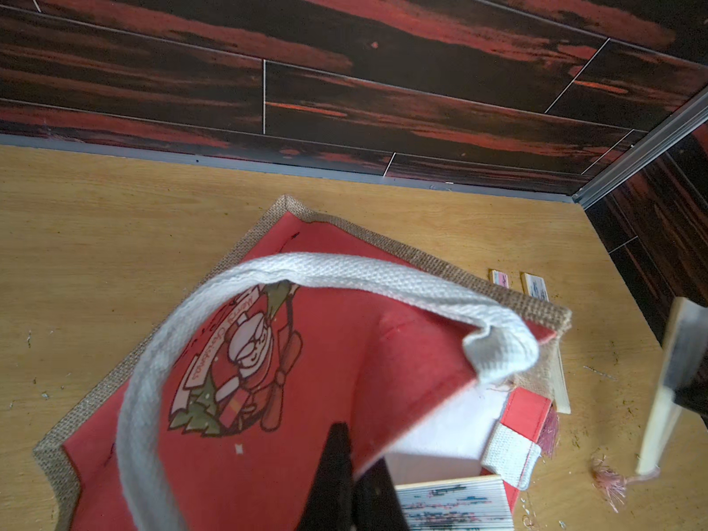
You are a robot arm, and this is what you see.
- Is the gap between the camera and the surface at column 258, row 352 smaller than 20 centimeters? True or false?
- true
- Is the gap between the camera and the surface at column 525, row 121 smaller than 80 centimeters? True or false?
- true
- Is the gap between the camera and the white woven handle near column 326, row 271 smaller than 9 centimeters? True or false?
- false
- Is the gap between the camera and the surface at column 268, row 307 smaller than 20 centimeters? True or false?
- true
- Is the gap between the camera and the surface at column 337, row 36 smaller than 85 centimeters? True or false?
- true
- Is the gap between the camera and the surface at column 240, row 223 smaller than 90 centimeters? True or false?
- true
